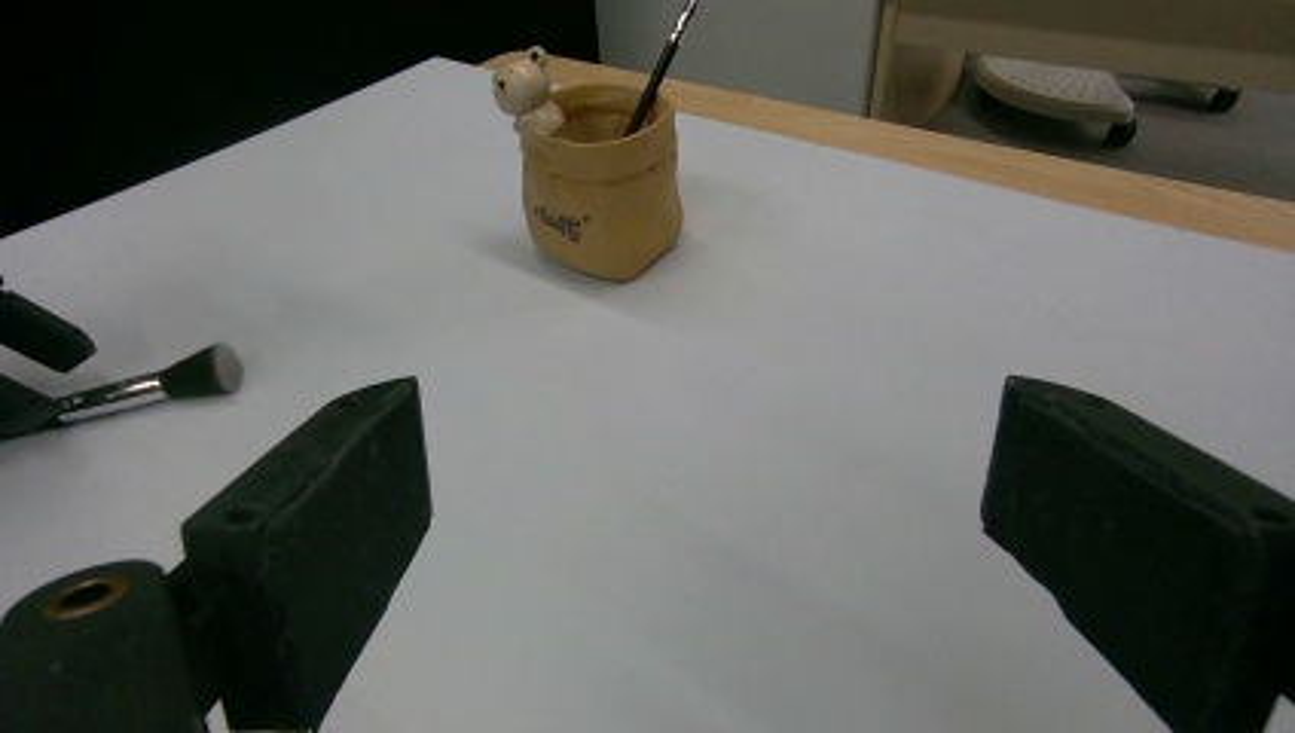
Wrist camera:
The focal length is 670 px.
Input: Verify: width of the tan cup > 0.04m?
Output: Yes.
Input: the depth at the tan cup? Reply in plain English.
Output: It's about 0.303m away.
